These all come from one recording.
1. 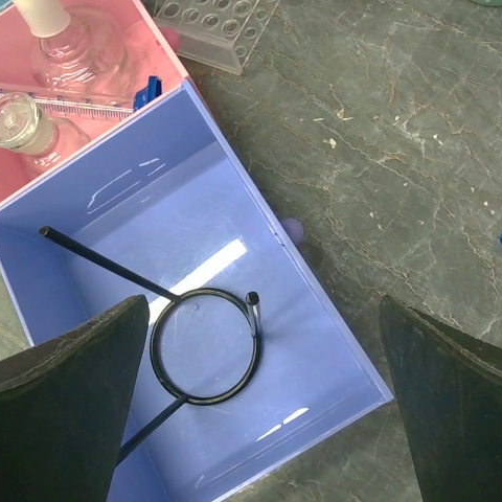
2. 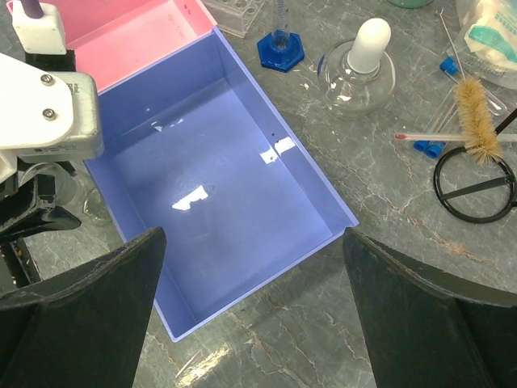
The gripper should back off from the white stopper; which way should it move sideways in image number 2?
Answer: left
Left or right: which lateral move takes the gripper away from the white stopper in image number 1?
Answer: right
